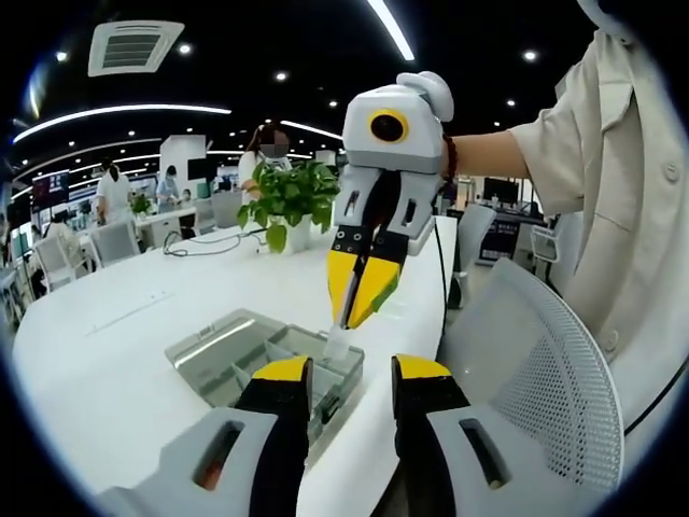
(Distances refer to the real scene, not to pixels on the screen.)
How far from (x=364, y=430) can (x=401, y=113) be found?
280 millimetres

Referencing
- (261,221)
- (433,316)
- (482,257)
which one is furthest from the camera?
(482,257)

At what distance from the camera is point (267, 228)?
681mm

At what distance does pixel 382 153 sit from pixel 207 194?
3.79 m

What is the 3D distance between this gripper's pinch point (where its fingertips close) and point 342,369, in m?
0.16

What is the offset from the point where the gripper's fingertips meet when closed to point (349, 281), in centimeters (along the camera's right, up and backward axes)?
(-0.4, 4.4, -2.3)

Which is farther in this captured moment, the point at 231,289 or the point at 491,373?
the point at 231,289

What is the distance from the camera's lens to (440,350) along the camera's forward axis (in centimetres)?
31.8

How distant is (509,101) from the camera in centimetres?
281.1

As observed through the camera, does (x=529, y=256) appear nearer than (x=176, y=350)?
No

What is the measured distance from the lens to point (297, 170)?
691mm

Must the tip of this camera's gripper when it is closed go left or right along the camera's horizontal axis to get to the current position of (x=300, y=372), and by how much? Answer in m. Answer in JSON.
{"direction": "left", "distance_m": 0.025}

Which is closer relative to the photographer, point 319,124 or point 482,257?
point 482,257

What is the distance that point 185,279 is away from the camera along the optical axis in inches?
20.11

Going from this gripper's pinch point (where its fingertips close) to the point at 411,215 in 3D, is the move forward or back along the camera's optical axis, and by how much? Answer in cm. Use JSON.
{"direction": "forward", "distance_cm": 4.0}

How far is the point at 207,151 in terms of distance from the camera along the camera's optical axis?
14.231 feet

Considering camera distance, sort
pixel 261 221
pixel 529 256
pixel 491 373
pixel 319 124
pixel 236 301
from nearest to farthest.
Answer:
pixel 491 373 < pixel 236 301 < pixel 261 221 < pixel 529 256 < pixel 319 124

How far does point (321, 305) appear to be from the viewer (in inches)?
17.09

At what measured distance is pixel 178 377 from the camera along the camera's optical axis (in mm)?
212

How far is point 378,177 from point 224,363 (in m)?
0.27

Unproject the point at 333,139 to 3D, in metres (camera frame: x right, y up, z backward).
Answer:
(-0.458, 3.192, -5.558)

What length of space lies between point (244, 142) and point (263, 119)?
3.067 ft

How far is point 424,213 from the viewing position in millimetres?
151

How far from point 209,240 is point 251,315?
79.2cm

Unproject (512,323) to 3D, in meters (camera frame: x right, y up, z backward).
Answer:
(0.180, -0.073, -0.197)

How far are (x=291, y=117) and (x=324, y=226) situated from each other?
5.13 meters

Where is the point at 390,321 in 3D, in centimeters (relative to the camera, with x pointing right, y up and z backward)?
(7.0, -11.2, -38.4)
